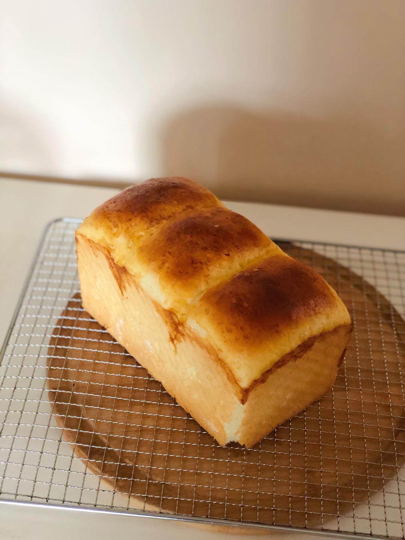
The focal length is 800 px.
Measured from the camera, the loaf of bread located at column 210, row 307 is 17.5in away.
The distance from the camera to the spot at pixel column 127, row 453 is 18.1in.
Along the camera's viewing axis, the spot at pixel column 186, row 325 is 17.6in out.
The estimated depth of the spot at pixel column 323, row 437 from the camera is 18.5in.
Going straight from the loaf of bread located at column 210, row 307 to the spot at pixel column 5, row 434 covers 5.6in.
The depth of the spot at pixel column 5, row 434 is 18.2in.
